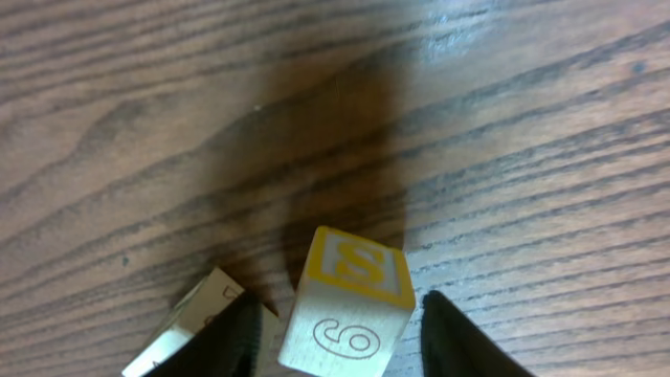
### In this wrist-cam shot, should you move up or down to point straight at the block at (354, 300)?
Go up to aim at the block at (354, 300).

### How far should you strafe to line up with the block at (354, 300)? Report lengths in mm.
Something like 5mm right.

